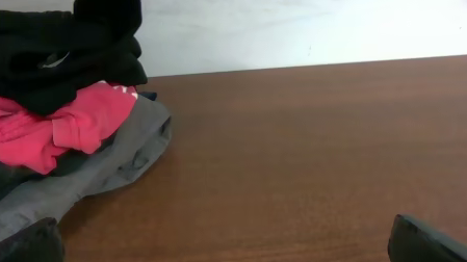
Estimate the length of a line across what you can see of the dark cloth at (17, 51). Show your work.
Actual size ≈ 9.6 cm
Edge pixels: (10, 11), (28, 109)
Size in the image = √((28 - 10)² + (109 - 11)²) = 100 px
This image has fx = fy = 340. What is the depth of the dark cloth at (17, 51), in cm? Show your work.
Depth = focal length · actual size / size in the image = 340 · 9.6 / 100 = 32.6 cm
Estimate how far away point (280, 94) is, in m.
0.532
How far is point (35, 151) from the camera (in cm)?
29.9
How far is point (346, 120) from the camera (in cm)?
45.3
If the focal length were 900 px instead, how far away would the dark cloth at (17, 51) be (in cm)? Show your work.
Depth = focal length · actual size / size in the image = 900 · 9.6 / 100 = 86.4 cm
